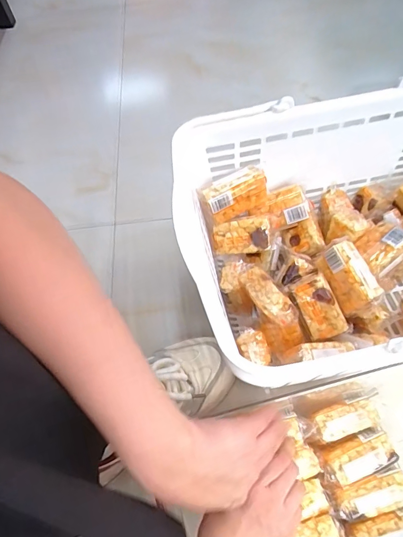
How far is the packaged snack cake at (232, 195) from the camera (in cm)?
47.7
